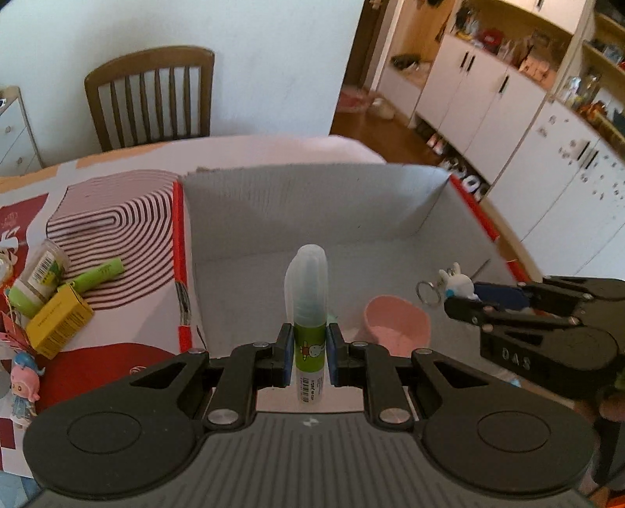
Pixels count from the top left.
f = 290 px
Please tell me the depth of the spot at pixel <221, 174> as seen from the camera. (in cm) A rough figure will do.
Approximately 22 centimetres.
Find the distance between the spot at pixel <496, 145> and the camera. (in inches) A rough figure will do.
Approximately 61 inches.
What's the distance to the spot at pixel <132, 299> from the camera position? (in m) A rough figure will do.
Approximately 0.25 metres.
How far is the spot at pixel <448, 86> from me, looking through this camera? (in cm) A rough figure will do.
Approximately 176 centimetres.
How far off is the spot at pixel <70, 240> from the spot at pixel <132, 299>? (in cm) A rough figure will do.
Approximately 13 centimetres.
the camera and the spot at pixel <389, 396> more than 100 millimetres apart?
No.
